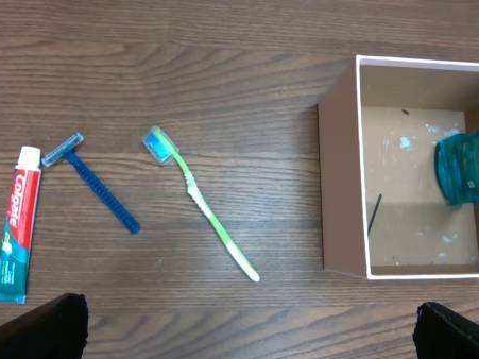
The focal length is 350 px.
> Toward which side of the frame must the toothpaste tube @ [9, 290] be moved to get to the toothbrush @ [159, 144]? Say left or right.
right
> Would a person carrying the blue razor @ [63, 150] over to the toothbrush @ [159, 144] have to move it toward the right or the left side of the photo?
right
> Is 20 cm of forward travel too little to carry the fingertips to the point where they line up with the toothbrush @ [159, 144]? Return a boolean.
True
> can you tell me if the toothpaste tube @ [9, 290] is down or up from the toothbrush @ [159, 144] in the picture?
down
